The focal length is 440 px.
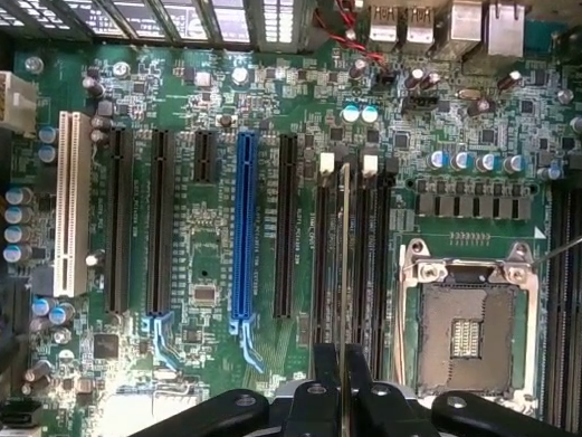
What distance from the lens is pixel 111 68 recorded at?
220mm

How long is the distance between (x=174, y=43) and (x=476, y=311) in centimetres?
20.4

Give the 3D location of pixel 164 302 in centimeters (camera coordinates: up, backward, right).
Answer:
(-4.1, -21.5, -6.1)

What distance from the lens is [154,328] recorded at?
0.20 meters

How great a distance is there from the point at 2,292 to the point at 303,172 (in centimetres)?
14.7

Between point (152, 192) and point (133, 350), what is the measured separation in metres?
0.08

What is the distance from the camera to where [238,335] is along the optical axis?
22.1 centimetres

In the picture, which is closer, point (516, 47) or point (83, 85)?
point (516, 47)

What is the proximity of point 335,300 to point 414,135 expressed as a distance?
0.306ft

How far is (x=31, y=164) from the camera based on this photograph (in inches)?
8.58

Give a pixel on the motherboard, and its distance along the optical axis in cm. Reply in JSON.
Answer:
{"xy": [207, 329], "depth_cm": 22.1}

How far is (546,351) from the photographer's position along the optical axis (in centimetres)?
22.7

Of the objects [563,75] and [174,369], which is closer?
[174,369]

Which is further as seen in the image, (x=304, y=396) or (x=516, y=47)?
(x=516, y=47)

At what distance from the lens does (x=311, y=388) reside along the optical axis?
110 mm

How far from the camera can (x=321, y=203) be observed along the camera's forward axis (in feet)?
0.72

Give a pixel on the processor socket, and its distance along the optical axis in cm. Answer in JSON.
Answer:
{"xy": [468, 329], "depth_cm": 22.4}

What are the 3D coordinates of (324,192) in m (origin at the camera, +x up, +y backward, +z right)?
(0.013, -0.219, 0.017)

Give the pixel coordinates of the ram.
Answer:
(345, 284)

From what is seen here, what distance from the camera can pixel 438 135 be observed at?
225 millimetres
